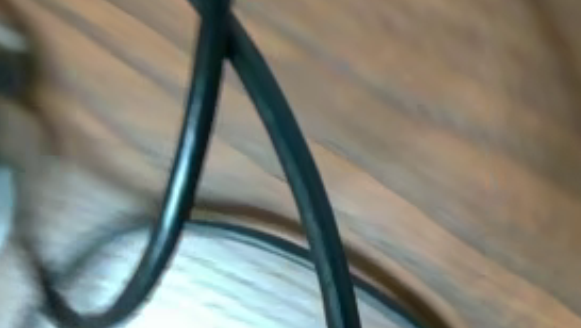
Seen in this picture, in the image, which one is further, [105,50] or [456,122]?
[105,50]

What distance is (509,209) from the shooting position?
0.573 feet

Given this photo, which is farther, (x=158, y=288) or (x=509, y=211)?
(x=158, y=288)

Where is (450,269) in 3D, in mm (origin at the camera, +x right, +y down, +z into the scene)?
(42, 28, 178)

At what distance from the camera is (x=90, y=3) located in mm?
198

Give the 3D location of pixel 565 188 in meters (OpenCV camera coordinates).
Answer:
(0.070, 0.006, 0.171)

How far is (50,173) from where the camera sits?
0.202 m

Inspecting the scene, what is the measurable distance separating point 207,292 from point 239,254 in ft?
0.047

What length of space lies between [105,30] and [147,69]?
1.6 cm

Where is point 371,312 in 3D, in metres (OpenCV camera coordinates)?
(0.022, 0.040, 0.183)

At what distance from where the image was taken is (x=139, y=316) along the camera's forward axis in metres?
0.198

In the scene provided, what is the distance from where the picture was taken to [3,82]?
0.204 m

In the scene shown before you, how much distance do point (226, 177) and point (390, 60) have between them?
54 mm

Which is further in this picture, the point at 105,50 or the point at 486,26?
the point at 105,50

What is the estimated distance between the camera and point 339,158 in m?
0.184

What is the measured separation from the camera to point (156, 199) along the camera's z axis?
7.70 inches

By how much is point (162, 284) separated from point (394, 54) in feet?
0.295

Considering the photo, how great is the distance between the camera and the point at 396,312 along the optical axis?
0.182 metres

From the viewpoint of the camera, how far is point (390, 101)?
0.180m

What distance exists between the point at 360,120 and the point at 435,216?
0.105 feet
